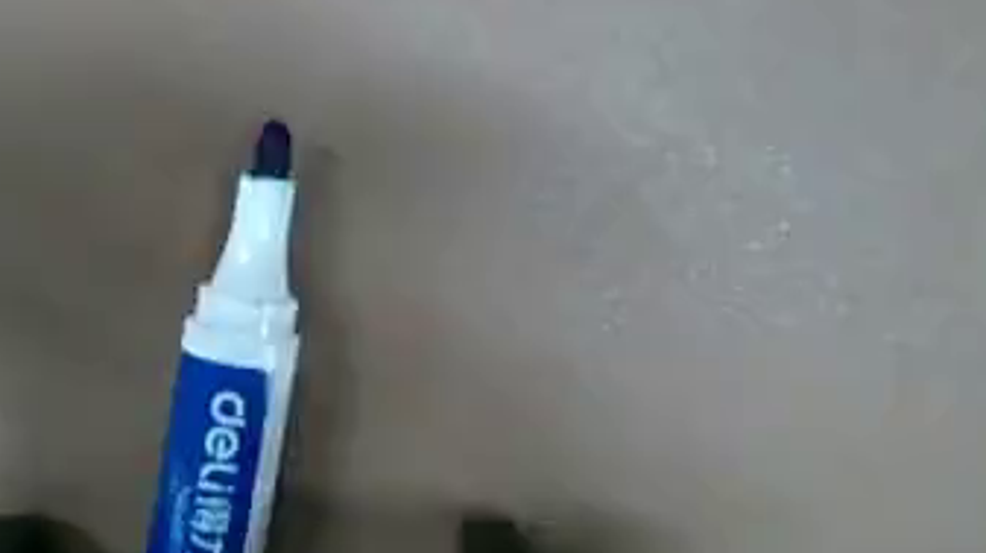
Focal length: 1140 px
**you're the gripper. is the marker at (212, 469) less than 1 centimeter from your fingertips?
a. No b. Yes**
a.

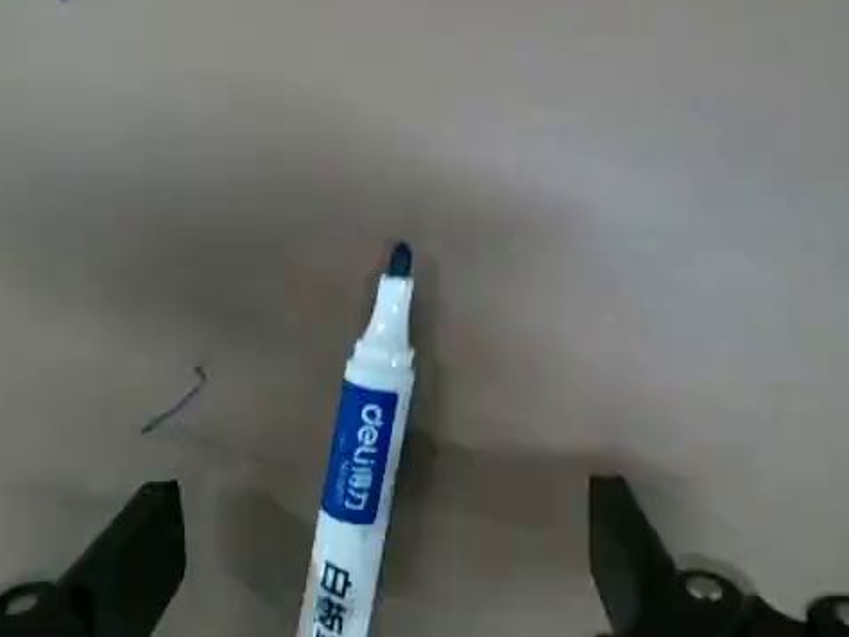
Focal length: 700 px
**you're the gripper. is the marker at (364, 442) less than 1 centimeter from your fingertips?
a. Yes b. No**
b.

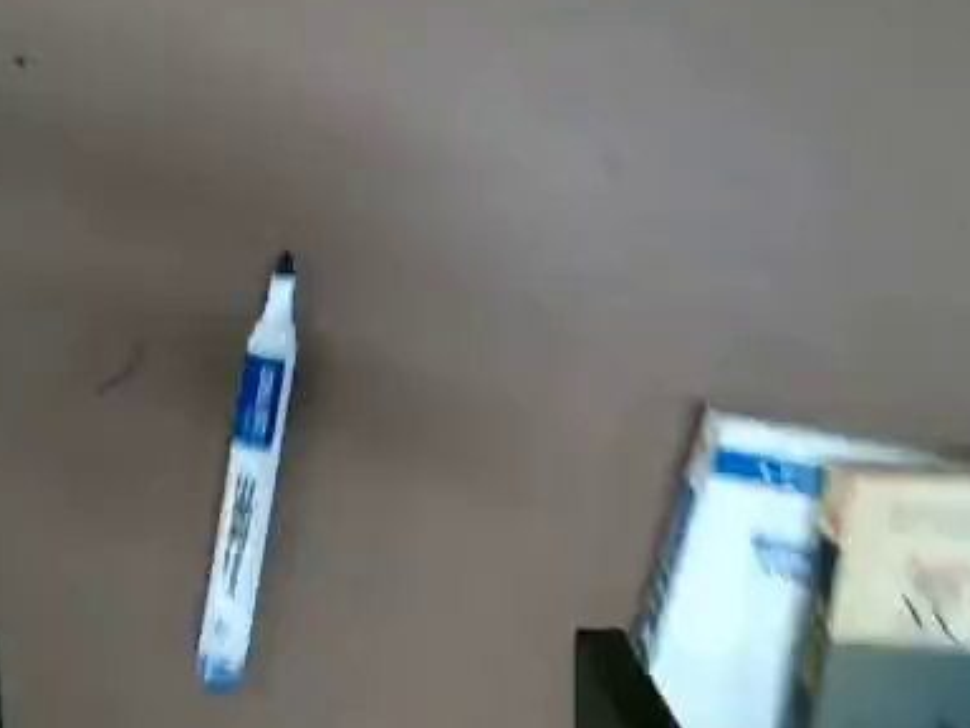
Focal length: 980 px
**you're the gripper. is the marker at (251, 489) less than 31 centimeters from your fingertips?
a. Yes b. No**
a.

